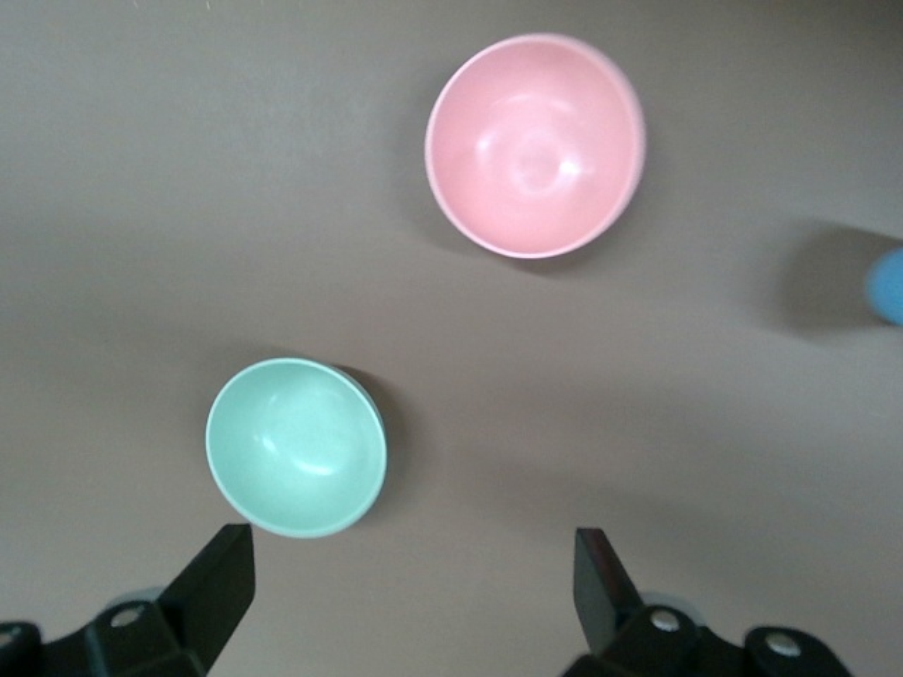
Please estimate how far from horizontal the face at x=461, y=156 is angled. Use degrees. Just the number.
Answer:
41
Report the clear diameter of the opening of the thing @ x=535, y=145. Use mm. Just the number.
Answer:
129
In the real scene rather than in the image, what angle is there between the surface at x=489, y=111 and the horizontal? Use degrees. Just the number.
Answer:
38
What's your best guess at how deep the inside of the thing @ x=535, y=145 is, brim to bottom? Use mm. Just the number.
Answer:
38
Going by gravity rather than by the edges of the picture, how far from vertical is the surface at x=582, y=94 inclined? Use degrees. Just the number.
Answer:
41
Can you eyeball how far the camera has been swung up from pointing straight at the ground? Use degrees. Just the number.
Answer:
11
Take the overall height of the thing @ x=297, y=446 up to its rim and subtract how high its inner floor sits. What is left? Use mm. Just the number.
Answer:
45
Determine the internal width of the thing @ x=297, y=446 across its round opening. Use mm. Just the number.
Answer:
130
